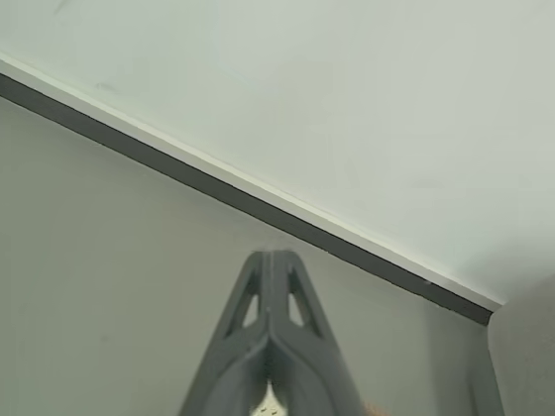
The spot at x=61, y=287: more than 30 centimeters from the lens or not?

Yep

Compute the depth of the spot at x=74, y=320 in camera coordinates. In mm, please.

Depth: 550 millimeters.

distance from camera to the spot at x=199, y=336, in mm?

The spot at x=199, y=336 sits about 621 millimeters away.

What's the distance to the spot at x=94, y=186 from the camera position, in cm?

71.2 centimeters, roughly.

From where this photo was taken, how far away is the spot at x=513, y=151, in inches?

Estimated at 27.9 inches.

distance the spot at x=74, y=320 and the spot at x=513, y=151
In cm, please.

About 63.5 centimeters.

